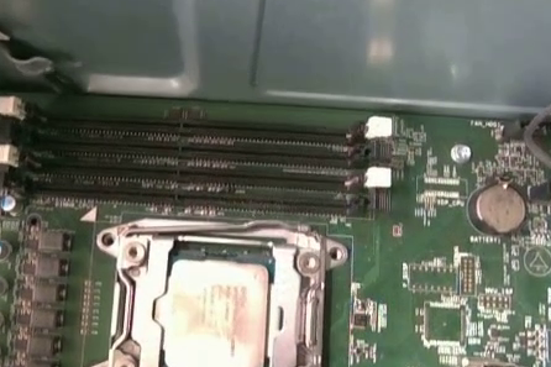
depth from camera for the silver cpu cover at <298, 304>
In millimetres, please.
approx. 193 millimetres
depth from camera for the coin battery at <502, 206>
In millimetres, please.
approx. 199 millimetres
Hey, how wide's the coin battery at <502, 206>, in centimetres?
approx. 2.3 centimetres
